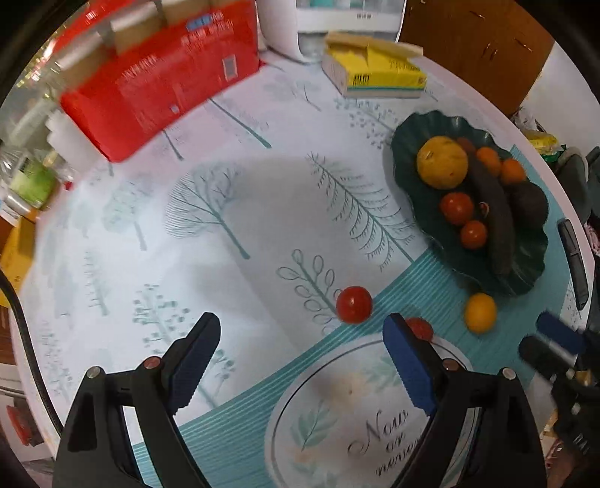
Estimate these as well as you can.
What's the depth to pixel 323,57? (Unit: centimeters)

25.8 cm

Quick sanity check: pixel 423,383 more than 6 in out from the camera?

no

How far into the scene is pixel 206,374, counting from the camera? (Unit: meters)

0.156 m

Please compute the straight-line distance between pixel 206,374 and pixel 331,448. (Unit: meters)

0.118 m

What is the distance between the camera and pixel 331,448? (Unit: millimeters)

134 mm

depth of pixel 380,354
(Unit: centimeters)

16.0 cm

